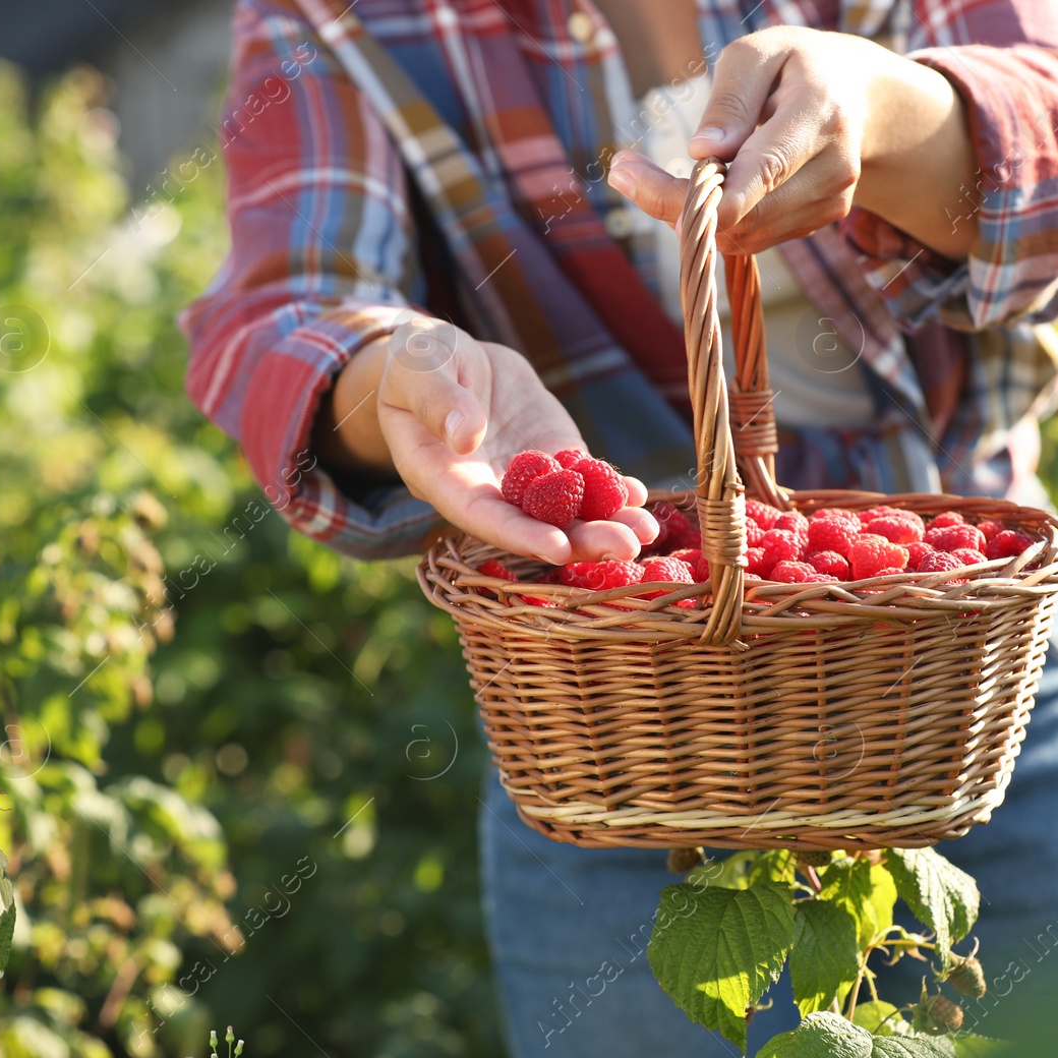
What's the camera depth reading for the basket rim in m? Answer: 0.784
Need to know the nearer one: the wicker basket or pixel <324, 403>. Answer: wicker basket
Which of these is closer to the viewer: pixel <348, 141> or the pile of raspberries? Answer: pile of raspberries
I need to know: is the woven basket handle nearer the camera than pixel <589, 374> is? (Y/N) Answer: Y
How far is pixel <276, 308> from where the picture was taken in m? Answer: 1.068
Straight-line distance, the pile of raspberries near <767, 532> to the woven basket handle near <721, 409> in m? Answer: 0.100
need distance the wicker basket near <756, 653> to the basket rim near <759, 597>
Use m. Answer: 0.025
Estimate the real-world distance between pixel <276, 308> and pixel <589, 374>. Use m. Answer: 0.183
